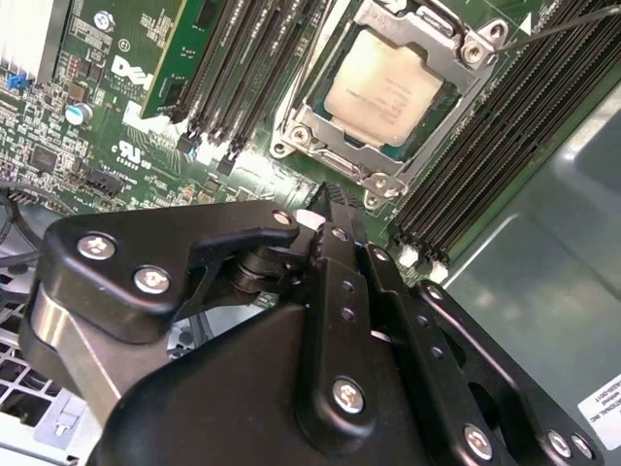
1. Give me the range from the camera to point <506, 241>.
about 7.7 in
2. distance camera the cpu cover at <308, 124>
about 7.1 in
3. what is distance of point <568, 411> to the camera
about 5.2 in
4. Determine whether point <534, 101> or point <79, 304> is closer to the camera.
point <79, 304>
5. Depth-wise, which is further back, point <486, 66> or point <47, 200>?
point <47, 200>
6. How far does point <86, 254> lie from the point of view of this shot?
about 2.6 in
